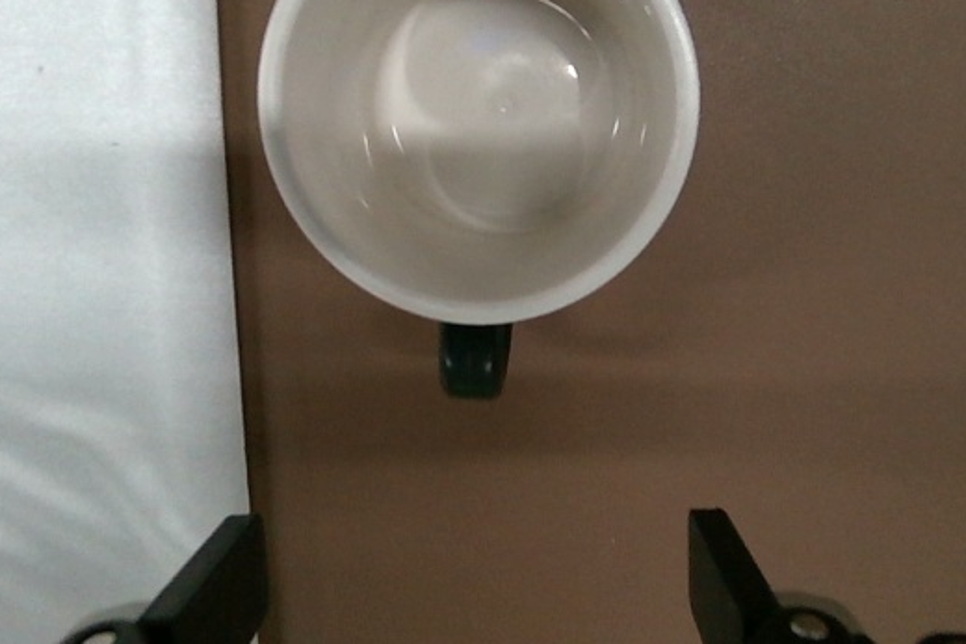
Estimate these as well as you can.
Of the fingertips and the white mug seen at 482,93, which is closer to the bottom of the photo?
the fingertips
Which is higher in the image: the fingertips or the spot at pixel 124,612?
the fingertips
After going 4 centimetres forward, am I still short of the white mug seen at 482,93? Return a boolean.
true
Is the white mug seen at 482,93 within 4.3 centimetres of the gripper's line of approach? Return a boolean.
false
